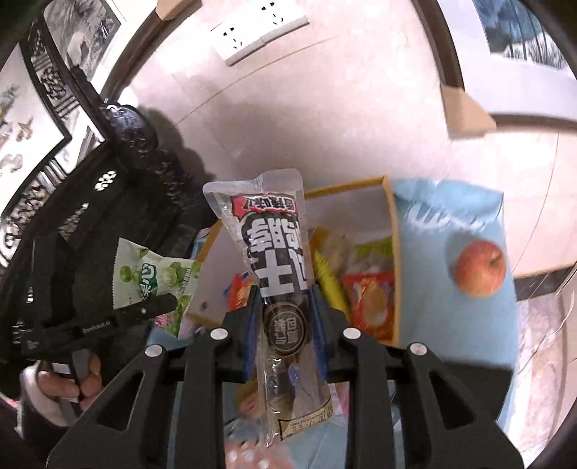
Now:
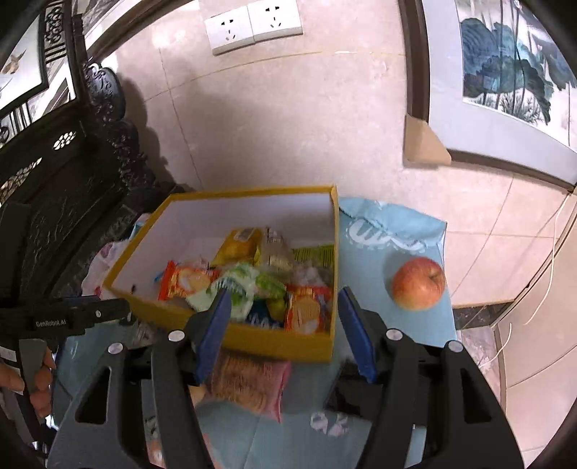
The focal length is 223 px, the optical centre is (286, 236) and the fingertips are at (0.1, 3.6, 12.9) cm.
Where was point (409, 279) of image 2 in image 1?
[470, 265]
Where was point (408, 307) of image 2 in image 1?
[471, 294]
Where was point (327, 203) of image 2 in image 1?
[381, 195]
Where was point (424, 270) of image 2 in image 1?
[484, 255]
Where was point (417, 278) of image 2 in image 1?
[478, 263]
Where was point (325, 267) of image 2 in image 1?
[389, 258]
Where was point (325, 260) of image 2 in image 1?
[388, 251]
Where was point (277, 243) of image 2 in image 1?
[339, 240]
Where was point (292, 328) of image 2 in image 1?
[363, 319]
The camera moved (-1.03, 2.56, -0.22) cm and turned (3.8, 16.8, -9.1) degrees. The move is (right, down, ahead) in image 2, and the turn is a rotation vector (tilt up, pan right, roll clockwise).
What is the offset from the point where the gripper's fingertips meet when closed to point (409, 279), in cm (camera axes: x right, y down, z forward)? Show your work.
Same point in image 1: (470, 265)
Lens distortion: too large to triangulate
Depth ≈ 25.0 cm
Right of the camera ≈ 15.7 cm
Down from the camera ≈ 5.5 cm
Offset = (right, down, depth) - fingertips = (15.7, 5.5, 25.0) - (0.1, 3.6, 12.9) = (15.6, 1.9, 12.1) cm
Between the fingers? no
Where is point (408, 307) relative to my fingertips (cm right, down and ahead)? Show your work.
Same point in image 1: (471, 294)
Lens distortion: too large to triangulate
Depth ≈ 26.0 cm
Right of the camera ≈ 16.6 cm
Down from the camera ≈ 9.8 cm
Offset = (right, down, depth) - fingertips = (16.6, 9.8, 26.0) - (0.1, 3.6, 12.9) = (16.5, 6.2, 13.1) cm
Between the fingers? no
